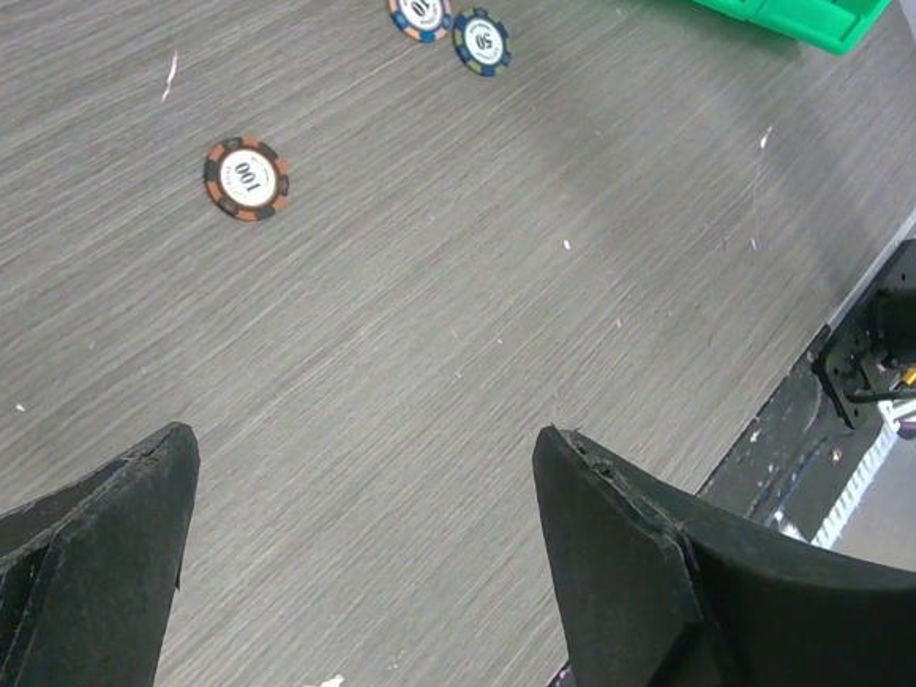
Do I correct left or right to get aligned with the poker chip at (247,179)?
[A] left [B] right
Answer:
A
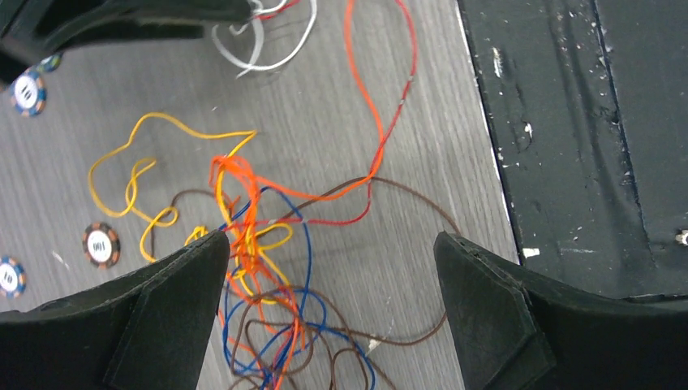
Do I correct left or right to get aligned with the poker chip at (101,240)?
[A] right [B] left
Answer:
B
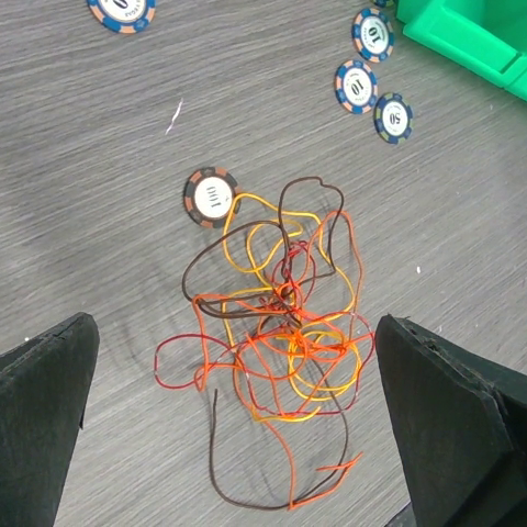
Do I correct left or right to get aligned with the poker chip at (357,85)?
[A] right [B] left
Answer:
A
